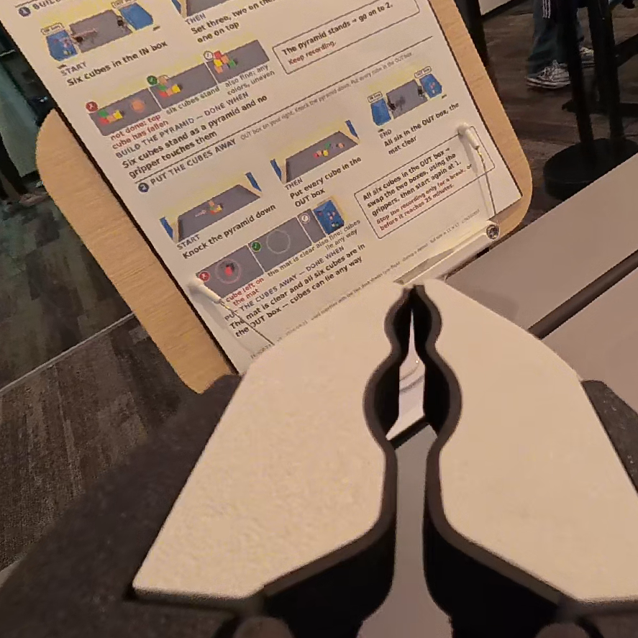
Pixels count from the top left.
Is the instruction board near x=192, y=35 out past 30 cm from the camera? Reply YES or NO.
YES.
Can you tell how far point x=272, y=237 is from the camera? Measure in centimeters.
About 44.0 cm.
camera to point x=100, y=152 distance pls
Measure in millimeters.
About 411 mm.
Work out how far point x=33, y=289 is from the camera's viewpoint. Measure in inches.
About 150.7 in.
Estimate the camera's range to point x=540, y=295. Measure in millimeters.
About 594 mm.
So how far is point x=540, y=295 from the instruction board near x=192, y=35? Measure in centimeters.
About 40.5 cm.
